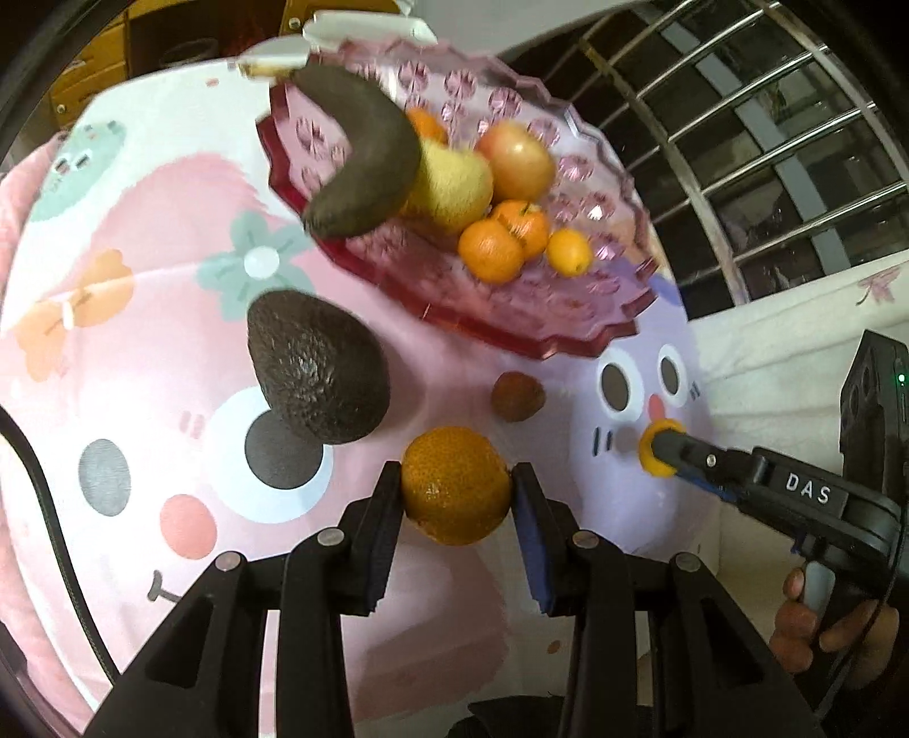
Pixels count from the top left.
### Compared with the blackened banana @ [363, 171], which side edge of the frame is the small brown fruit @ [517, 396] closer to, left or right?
right

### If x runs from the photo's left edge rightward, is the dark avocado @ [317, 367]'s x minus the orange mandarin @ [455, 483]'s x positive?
no

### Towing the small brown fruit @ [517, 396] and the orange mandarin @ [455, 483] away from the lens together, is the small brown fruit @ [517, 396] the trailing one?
no

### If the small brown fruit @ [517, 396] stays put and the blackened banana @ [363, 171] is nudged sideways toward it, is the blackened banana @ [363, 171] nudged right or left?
right

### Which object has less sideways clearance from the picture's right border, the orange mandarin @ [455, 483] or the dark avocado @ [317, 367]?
the orange mandarin

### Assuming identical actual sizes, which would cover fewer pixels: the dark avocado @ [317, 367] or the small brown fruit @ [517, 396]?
the small brown fruit

